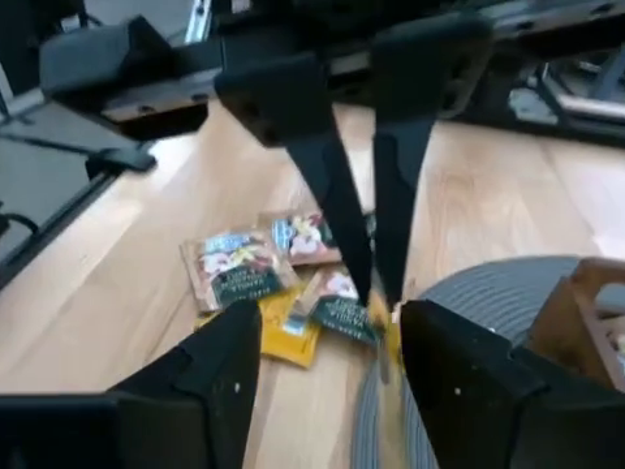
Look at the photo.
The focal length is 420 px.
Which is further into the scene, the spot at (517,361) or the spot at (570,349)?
The spot at (570,349)
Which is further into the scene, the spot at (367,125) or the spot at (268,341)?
The spot at (367,125)
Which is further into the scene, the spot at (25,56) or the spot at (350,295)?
The spot at (25,56)
